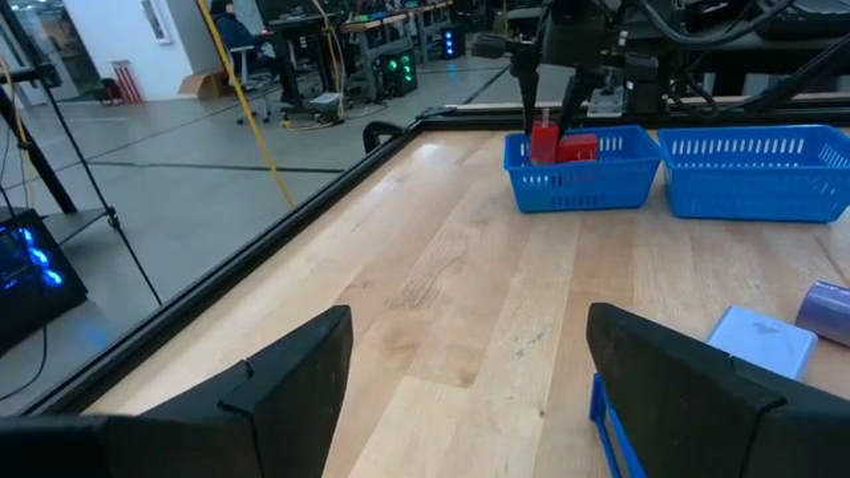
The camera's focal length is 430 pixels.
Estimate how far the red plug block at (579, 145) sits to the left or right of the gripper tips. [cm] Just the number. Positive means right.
+15.2
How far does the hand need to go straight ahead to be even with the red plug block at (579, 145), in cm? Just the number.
37.7
